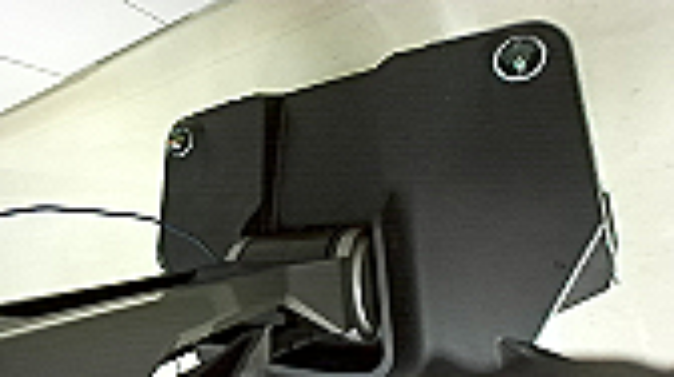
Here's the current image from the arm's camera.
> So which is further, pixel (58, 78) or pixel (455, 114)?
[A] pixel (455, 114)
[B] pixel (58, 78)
[B]
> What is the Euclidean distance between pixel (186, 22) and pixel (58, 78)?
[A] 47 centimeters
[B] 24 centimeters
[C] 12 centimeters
[A]
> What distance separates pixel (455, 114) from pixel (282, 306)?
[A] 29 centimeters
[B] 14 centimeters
[A]
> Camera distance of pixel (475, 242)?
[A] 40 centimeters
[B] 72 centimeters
[A]
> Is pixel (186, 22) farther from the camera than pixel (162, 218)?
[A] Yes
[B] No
[A]
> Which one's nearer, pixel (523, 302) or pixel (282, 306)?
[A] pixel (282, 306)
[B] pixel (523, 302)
[A]
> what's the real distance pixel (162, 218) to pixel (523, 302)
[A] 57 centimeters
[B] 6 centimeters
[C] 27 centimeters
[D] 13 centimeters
[A]
